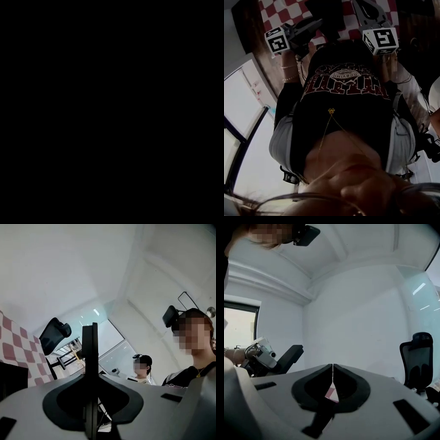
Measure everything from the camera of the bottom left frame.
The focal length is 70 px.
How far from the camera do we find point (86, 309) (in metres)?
1.611

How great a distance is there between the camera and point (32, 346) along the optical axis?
0.335m

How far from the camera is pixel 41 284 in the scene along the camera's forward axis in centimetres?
59.9

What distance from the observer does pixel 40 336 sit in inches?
27.47

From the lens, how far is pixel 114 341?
2677 millimetres

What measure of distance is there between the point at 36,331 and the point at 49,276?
1.011 metres

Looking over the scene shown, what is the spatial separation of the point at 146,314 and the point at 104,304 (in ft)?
5.324

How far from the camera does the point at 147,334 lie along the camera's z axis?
2.678 meters

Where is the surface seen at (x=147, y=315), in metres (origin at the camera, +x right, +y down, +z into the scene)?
(1.410, -0.596, 2.612)

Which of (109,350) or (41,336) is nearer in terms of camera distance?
(41,336)

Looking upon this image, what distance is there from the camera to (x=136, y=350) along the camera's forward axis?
2570 millimetres

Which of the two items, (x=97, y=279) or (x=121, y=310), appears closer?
(x=97, y=279)

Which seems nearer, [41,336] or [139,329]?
[41,336]

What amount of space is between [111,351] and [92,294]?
6.150 ft

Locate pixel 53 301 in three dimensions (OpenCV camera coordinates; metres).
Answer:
(-0.797, -0.494, 0.900)

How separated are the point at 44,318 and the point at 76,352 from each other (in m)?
2.172

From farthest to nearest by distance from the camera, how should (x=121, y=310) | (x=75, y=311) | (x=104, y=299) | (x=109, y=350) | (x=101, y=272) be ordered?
1. (x=121, y=310)
2. (x=109, y=350)
3. (x=104, y=299)
4. (x=75, y=311)
5. (x=101, y=272)

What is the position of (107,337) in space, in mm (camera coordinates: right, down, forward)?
(-5, 205, 2708)

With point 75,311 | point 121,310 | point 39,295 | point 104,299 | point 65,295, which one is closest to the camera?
point 39,295

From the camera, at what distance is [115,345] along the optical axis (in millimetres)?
2632

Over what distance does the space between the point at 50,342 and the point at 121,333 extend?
228.5 centimetres

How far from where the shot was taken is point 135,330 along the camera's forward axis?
2.740 m

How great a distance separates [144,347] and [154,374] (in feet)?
3.477
